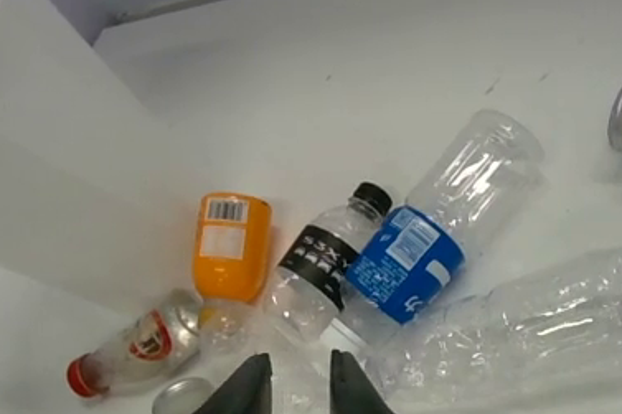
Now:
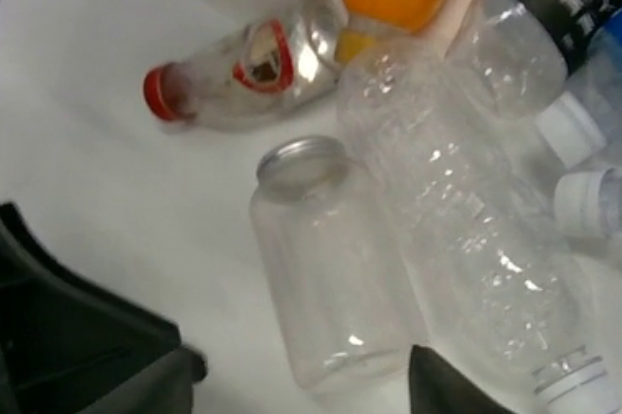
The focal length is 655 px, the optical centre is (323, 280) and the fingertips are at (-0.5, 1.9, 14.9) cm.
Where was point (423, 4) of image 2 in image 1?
[248, 283]
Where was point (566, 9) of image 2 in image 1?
[323, 270]
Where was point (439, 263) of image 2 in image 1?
out of view
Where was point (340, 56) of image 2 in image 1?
[200, 325]
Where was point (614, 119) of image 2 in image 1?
[366, 328]
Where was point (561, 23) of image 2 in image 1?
[322, 279]
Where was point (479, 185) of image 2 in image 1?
[305, 388]
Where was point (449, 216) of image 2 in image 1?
out of view
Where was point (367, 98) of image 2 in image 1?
[216, 346]
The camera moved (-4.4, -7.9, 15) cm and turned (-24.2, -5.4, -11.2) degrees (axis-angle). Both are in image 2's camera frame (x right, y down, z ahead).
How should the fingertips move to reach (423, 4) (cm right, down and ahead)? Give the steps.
Match in image 1: (248, 283)
Lens distortion: small
Without the rotation = (248, 283) rotated by (24.2, 5.4, 11.2) degrees = (336, -18)
Disparity in x = 336 - 423 = -87 px
Pixels from centre = 336 - 323 = 13 px
Depth = (focal length · move right - pixels from centre · move ahead) / disparity = (655 · (-4.4) - 13 · 15) / (-87) = (-2882 - 195) / (-87) = -3077 / (-87) = 35.4 cm
Right of the camera ≈ 5.4 cm
Down from the camera ≈ -15.1 cm
Offset = (right, down, depth) - fingertips = (5.4, -15.1, 35.4) - (-0.5, 1.9, 14.9) = (5.9, -17.0, 20.5) cm
If I closed now, would that point be between the fingertips? no
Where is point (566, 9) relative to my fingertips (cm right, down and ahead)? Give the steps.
Match in image 1: (323, 270)
Lens distortion: small
Without the rotation = (323, 270) rotated by (24.2, 5.4, 11.2) degrees = (420, -19)
Disparity in x = 420 - 566 = -146 px
Pixels from centre = 420 - 323 = 97 px
Depth = (focal length · move right - pixels from centre · move ahead) / disparity = (655 · (-4.4) - 97 · 15) / (-146) = (-2882 - 1455) / (-146) = -4337 / (-146) = 29.7 cm
Right of the camera ≈ 11.2 cm
Down from the camera ≈ -12.5 cm
Offset = (right, down, depth) - fingertips = (11.2, -12.5, 29.7) - (-0.5, 1.9, 14.9) = (11.7, -14.4, 14.8) cm
If I closed now, would that point be between the fingertips? no
